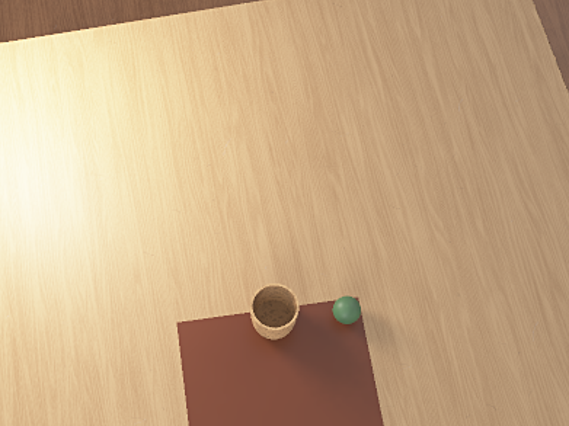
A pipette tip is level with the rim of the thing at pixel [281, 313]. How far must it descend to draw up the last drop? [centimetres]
5.8 cm.
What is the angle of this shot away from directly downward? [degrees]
24 deg.
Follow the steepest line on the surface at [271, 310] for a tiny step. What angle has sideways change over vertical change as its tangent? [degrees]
89 deg.
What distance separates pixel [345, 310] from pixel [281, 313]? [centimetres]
9.4 cm.
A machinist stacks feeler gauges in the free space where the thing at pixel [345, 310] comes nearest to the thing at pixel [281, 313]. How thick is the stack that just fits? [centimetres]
5.1 cm.
